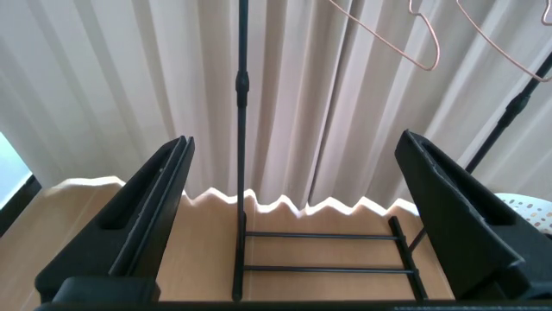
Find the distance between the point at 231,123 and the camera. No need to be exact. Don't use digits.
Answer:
One hundred eleven centimetres.
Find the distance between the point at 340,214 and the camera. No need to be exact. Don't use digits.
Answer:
One hundred forty-four centimetres.
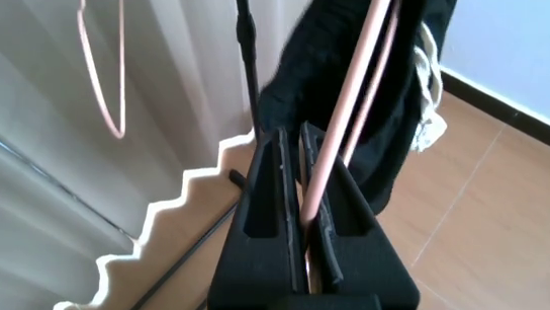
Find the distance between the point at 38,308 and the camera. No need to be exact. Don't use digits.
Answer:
One hundred centimetres.
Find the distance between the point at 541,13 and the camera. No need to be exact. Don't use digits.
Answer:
One hundred eleven centimetres.
